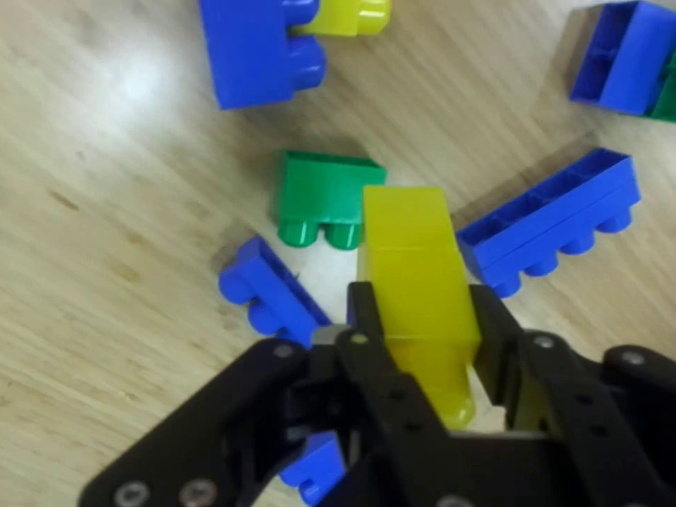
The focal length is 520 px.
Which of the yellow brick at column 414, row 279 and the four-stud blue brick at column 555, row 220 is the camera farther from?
the four-stud blue brick
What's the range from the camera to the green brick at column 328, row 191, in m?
approx. 0.314 meters
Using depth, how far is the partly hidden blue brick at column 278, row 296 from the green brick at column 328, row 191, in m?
approx. 0.074 meters
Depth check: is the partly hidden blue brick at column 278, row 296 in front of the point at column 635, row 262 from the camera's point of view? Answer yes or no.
yes
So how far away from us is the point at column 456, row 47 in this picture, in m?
approx. 0.334 meters
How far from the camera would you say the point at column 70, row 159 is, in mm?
approx. 305 millimeters
